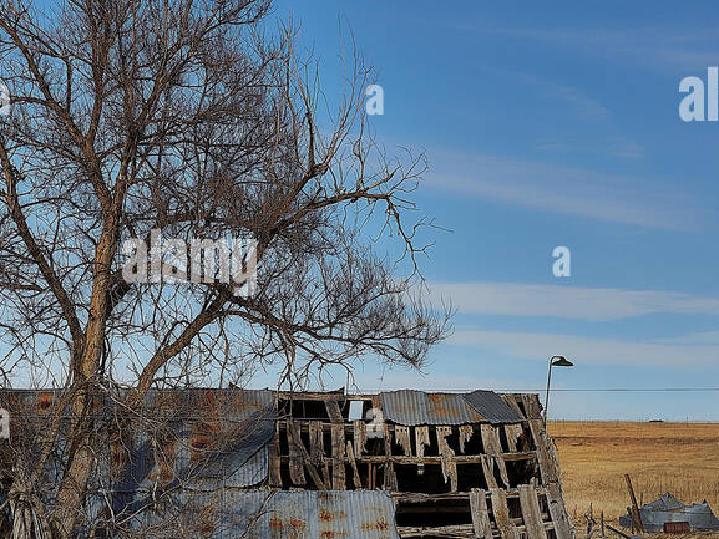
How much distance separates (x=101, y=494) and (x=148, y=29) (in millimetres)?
6635

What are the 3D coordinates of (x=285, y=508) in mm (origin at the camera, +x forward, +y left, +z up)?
(18600, 1073, -3503)

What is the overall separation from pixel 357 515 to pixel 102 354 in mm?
4518

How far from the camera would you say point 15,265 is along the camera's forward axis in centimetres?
1668

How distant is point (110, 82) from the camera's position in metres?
16.5

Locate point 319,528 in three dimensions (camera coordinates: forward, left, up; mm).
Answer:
(18201, 569, -3705)

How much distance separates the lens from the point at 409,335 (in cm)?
2040

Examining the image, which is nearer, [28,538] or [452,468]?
[28,538]

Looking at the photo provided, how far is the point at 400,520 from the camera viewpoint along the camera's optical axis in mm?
21645

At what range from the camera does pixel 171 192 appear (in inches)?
669

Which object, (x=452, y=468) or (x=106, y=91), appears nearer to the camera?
(x=106, y=91)

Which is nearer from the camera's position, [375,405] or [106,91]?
[106,91]

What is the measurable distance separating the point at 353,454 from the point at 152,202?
555 cm

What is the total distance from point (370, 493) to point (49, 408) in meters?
5.36

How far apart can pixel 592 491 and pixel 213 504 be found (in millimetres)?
46419

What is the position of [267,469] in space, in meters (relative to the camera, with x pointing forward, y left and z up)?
(19.36, 1.40, -3.06)

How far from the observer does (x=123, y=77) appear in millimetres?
16448

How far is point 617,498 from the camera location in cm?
5883

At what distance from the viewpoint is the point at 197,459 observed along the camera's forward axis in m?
19.3

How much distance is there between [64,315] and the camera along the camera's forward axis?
55.5ft

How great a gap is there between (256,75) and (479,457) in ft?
22.4
